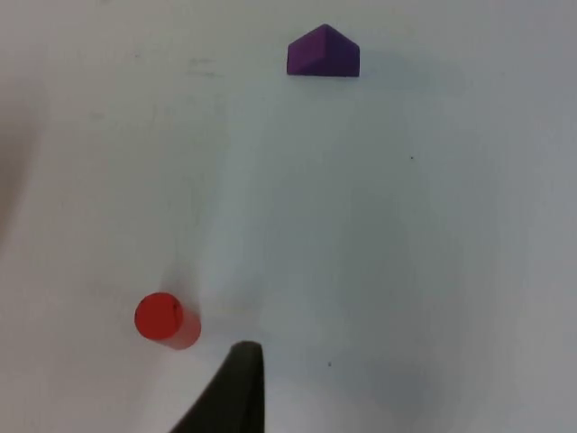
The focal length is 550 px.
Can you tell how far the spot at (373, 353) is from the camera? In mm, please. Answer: 376
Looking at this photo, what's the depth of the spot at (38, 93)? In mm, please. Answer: 450
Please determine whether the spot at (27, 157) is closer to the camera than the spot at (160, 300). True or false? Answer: False
